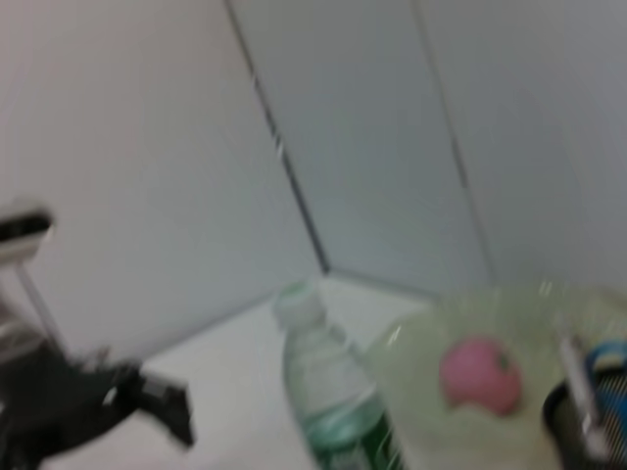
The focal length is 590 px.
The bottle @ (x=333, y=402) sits 366 millimeters from the camera.
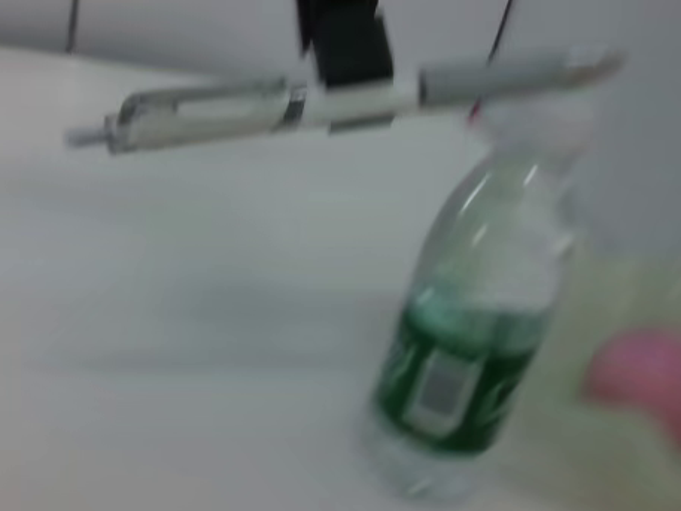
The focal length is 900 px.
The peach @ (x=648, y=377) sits 451 millimeters from the camera.
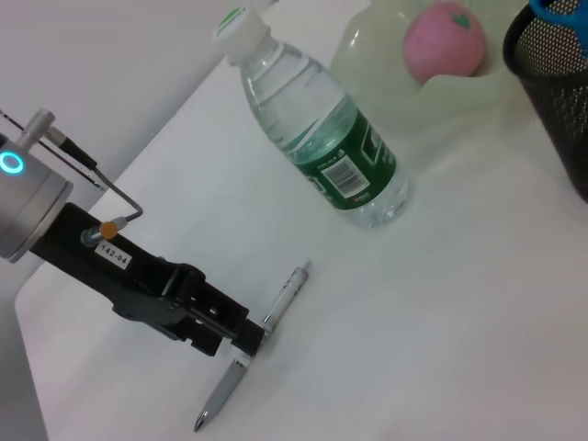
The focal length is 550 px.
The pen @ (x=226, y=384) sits 398 millimeters from the camera.
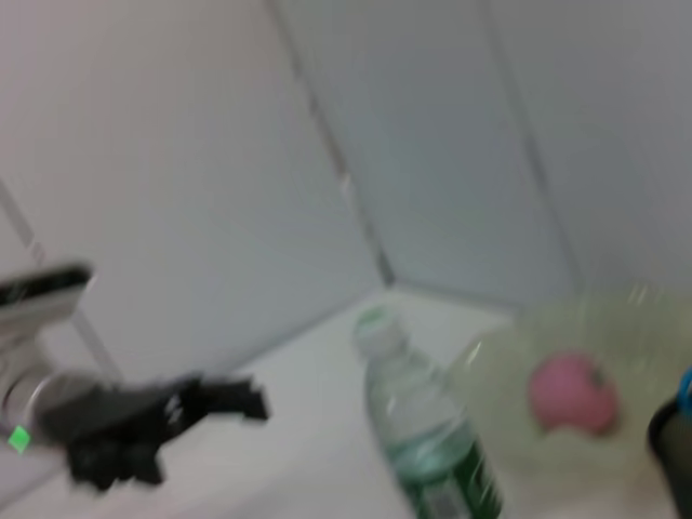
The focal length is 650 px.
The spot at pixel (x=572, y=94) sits 517 millimeters from the camera.
